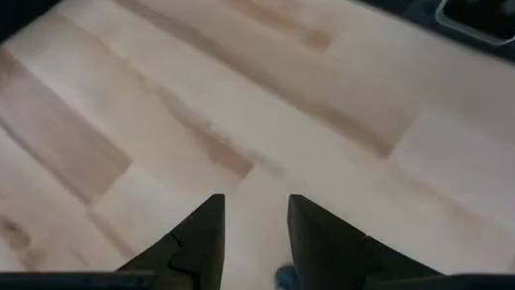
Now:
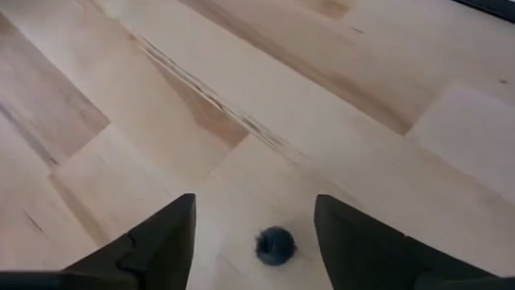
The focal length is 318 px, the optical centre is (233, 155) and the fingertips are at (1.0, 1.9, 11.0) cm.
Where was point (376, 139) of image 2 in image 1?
[362, 164]
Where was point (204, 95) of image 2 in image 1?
[211, 132]
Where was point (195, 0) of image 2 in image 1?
[193, 37]
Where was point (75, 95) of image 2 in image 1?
[97, 136]
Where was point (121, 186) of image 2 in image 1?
[151, 219]
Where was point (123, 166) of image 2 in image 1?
[150, 200]
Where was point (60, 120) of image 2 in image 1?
[87, 162]
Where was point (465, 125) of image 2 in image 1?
[436, 147]
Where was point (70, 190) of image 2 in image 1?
[106, 226]
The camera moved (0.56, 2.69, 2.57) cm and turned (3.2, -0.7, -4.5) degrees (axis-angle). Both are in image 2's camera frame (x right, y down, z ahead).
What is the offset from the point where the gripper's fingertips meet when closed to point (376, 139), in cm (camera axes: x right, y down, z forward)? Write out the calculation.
In image 1: (362, 164)
Lens distortion: small
With the camera's turn undone = (362, 164) rotated by (-3.2, 0.7, 4.5) degrees = (365, 192)
Disparity in y = 192 - 139 = 53 px
Pixels from centre = 192 - 155 = 37 px
Depth = (focal length * move down - pixels from centre * move ahead) / disparity = (318 * 2.69 - 37 * 2.57) / 53 = (855.42 - 95.09) / 53 = 760.33 / 53 = 14.3 cm
Right of the camera = (x - centre x) * depth / focal length = (376 - 233) * 14.3 / 318 = 6.4 cm
Down from the camera = (y - centre y) * depth / focal length = (139 - 155) * 14.3 / 318 = -0.7 cm
Offset = (right, down, depth) - fingertips = (6.4, -0.7, 14.3) - (1.0, 1.9, 11.0) = (5.4, -2.6, 3.3) cm
If I closed now, would that point be between the fingertips? no
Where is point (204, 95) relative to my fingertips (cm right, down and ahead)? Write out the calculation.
In image 1: (211, 132)
Lens distortion: small
With the camera's turn undone = (211, 132) rotated by (-3.2, 0.7, 4.5) degrees = (216, 148)
Disparity in y = 148 - 95 = 53 px
Pixels from centre = 148 - 155 = -7 px
Depth = (focal length * move down - pixels from centre * move ahead) / disparity = (318 * 2.69 - (-7) * 2.57) / 53 = (855.42 - (-17.99)) / 53 = 873.41 / 53 = 16.5 cm
Right of the camera = (x - centre x) * depth / focal length = (204 - 233) * 16.5 / 318 = -1.5 cm
Down from the camera = (y - centre y) * depth / focal length = (95 - 155) * 16.5 / 318 = -3.1 cm
Offset = (right, down, depth) - fingertips = (-1.5, -3.1, 16.5) - (1.0, 1.9, 11.0) = (-2.5, -5.0, 5.5) cm
If I closed now, would that point be between the fingertips? no
